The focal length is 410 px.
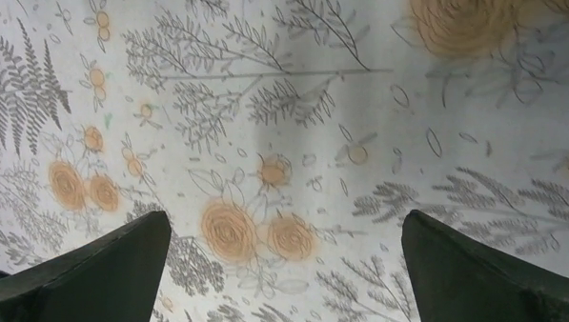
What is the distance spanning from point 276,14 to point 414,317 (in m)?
0.16

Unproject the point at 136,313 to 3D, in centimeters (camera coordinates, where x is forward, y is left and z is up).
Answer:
(11.7, 4.2, -4.4)

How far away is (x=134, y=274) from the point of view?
11.6cm

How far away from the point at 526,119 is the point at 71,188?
0.977 feet

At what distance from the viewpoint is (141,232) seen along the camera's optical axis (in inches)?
4.82

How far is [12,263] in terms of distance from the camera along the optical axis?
1.279 ft

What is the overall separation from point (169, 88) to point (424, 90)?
140mm

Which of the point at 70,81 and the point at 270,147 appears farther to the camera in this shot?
the point at 70,81

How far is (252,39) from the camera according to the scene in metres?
0.20

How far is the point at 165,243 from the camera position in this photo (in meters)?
0.14

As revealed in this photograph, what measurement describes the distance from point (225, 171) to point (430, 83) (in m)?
0.12

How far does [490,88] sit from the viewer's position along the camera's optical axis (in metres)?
0.16

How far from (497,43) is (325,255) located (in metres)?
0.13

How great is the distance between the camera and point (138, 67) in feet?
0.79

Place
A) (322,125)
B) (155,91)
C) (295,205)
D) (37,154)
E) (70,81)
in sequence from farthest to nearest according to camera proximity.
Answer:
(37,154) → (70,81) → (155,91) → (295,205) → (322,125)

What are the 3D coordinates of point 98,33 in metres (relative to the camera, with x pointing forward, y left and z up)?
(0.248, 0.112, 0.076)

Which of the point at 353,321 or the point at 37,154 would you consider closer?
the point at 353,321

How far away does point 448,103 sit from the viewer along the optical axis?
0.17 meters

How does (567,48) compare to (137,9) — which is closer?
(567,48)

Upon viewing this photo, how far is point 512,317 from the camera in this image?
0.07m

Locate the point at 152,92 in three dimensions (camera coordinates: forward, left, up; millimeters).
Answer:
(242, 77, 40)

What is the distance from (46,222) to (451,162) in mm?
319

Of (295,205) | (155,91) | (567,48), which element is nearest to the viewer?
(567,48)
